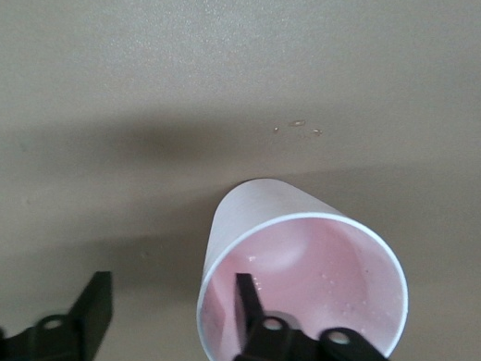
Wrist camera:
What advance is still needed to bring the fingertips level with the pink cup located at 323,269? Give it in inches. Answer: 0.4
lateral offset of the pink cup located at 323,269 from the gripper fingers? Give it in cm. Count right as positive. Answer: 7.2
